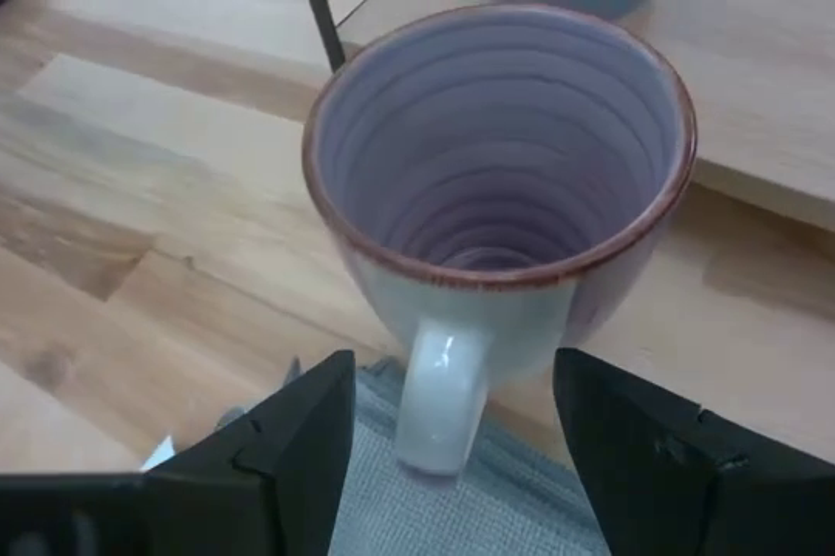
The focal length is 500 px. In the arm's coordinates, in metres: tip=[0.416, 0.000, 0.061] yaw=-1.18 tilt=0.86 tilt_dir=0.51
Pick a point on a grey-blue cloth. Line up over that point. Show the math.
Grey-blue cloth: pixel (514, 510)
Where the gripper would land: (455, 366)
Error right in the image ≈ 0.013 m
Error up in the image ≈ -0.025 m
Image right, in the arm's axes = (cos(yaw), sin(yaw)) = (cos(-1.18), sin(-1.18)) = (0.381, -0.925)
Image up, in the arm's axes = (-sin(yaw), cos(yaw)) = (0.925, 0.381)
Move = error right × image right + error up × image up = 0.013 × (0.381, -0.925) + (-0.025) × (0.925, 0.381) = (-0.018, -0.022) m
Target = tip + move = (0.416, 0.000) + (-0.018, -0.022) = (0.398, -0.022) m
Length of the move = √((-0.018)² + (-0.022)²) = 0.028 m
Lined up before the move (within 0.02 m)? 0.028 ≥ 0.02, so no
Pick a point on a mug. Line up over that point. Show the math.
Mug: pixel (500, 141)
Where the gripper would land: (455, 366)
Error right in the image ≈ 0.016 m
Error up in the image ≈ 0.077 m
Image right, in the arm's axes = (cos(yaw), sin(yaw)) = (cos(-1.18), sin(-1.18)) = (0.381, -0.925)
Image up, in the arm's axes = (-sin(yaw), cos(yaw)) = (0.925, 0.381)
Move = error right × image right + error up × image up = 0.016 × (0.381, -0.925) + 0.077 × (0.925, 0.381) = (0.077, 0.015) m
Target = tip + move = (0.416, 0.000) + (0.077, 0.015) = (0.493, 0.015) m
Length of the move = √(0.077² + 0.015²) = 0.078 m
Lined up before the move (within 0.02 m)? 0.078 ≥ 0.02, so no
